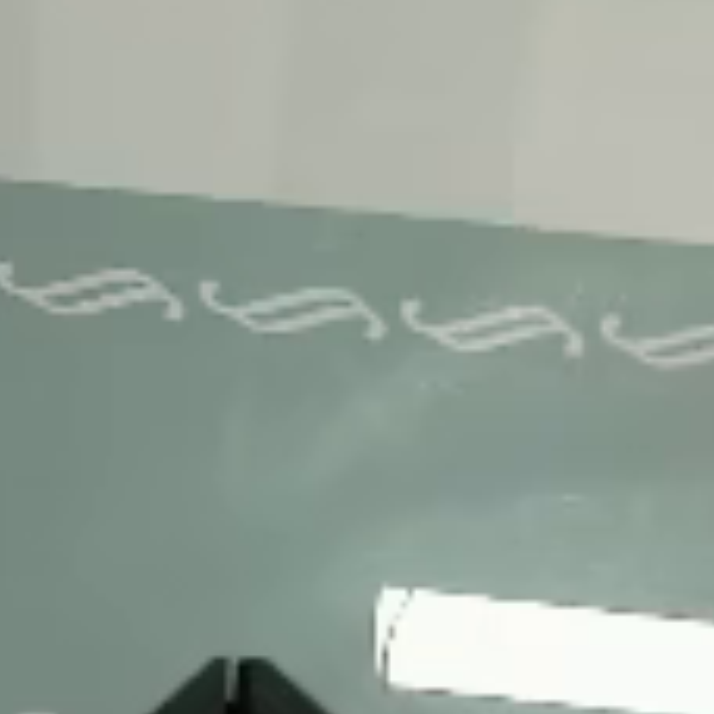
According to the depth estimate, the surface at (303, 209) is 9.9 inches from the camera.
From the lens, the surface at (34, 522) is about 10.9 inches away.
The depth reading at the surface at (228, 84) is 9.5 inches.
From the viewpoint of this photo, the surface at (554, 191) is 10.0 inches away.
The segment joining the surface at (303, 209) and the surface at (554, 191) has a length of 1.7 inches.
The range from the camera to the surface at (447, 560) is 11.3 inches.
